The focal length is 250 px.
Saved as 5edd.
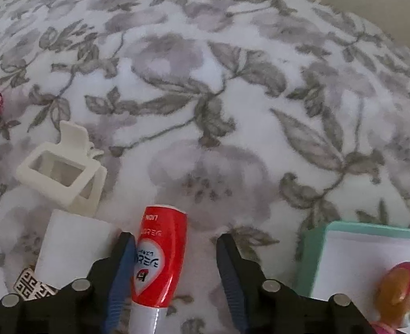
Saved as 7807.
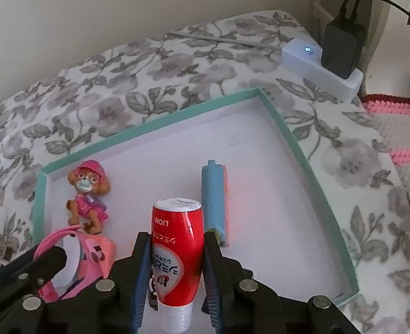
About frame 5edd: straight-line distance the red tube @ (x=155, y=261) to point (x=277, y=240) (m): 0.070
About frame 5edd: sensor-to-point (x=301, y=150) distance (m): 0.155
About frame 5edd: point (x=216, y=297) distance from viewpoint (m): 0.121
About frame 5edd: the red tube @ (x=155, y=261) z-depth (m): 0.111
